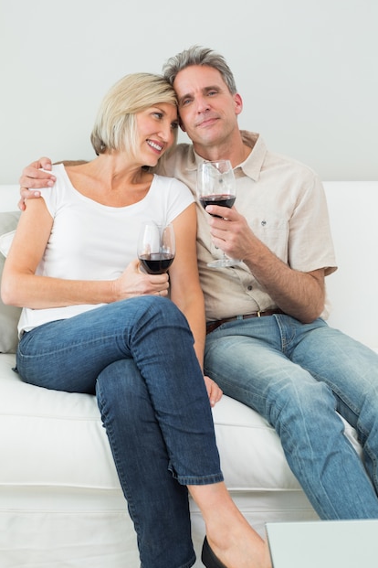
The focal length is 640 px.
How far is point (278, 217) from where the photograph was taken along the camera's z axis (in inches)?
79.3

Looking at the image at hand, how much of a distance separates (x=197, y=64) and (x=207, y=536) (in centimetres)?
138

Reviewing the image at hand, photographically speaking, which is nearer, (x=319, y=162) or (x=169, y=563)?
(x=169, y=563)

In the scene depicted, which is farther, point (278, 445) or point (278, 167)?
point (278, 167)

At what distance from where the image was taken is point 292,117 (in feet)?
8.28

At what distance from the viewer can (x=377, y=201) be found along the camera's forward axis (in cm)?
228

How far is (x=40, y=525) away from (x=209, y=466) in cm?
48

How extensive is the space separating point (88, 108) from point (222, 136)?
0.70 m

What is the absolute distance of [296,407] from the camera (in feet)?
4.86

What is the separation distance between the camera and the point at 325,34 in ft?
8.06

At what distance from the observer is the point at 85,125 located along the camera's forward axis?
2471 mm

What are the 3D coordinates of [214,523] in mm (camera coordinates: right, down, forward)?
(54, 512, 1372)

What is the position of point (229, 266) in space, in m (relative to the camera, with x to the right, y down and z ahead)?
(0.12, -0.05, 1.87)

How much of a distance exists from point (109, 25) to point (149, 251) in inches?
48.3

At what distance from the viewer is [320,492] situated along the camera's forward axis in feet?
4.55

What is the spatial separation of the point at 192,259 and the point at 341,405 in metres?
0.62

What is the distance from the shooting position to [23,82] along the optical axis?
2430 millimetres

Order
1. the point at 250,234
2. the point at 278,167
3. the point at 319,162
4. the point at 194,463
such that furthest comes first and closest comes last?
the point at 319,162
the point at 278,167
the point at 250,234
the point at 194,463

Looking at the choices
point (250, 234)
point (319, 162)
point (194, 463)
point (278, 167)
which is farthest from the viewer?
point (319, 162)

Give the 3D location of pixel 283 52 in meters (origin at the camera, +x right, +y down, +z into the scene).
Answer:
(0.36, -0.89, 2.46)

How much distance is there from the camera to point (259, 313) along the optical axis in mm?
1983

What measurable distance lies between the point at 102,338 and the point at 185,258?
497 mm

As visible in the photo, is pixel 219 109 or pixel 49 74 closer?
pixel 219 109
